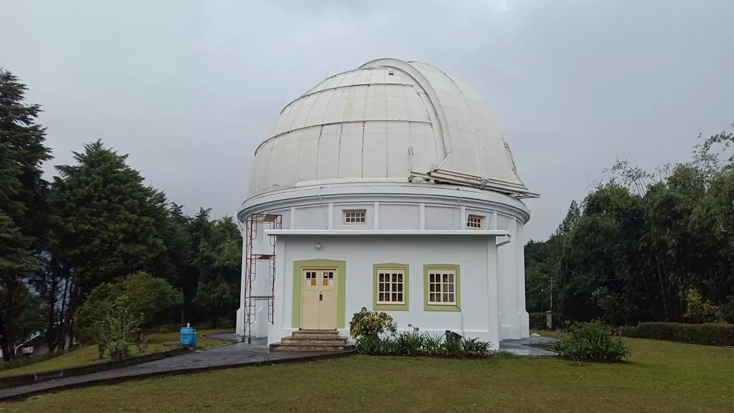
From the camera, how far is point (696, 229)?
23000 millimetres

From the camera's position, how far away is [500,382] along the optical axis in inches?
424

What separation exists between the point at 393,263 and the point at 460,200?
4.43 metres

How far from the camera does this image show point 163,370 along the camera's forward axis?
1192 cm

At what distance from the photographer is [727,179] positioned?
819 inches

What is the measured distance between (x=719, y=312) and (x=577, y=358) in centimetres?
1336

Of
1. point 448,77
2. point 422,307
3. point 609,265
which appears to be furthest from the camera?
point 609,265

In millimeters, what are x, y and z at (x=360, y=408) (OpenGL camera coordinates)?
(-96, -2950, -8469)

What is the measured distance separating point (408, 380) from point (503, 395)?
207 cm

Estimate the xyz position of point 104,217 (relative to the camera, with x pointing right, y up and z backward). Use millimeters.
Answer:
(-13392, -571, -29625)

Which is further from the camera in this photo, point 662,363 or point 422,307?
point 422,307

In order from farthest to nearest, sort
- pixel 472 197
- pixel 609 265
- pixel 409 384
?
pixel 609 265 → pixel 472 197 → pixel 409 384

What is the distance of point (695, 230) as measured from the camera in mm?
23062

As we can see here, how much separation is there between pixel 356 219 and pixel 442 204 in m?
3.15

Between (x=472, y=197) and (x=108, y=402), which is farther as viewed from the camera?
(x=472, y=197)

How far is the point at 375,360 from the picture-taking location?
13.9 meters

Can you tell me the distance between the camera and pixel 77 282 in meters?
30.4

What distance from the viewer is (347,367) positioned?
12.8 m

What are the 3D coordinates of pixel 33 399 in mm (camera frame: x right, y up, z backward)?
(-5454, -3156, -9492)

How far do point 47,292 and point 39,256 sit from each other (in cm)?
383

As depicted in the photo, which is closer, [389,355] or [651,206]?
[389,355]

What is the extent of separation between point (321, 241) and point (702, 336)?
1462 cm

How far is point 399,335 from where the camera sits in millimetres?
15562
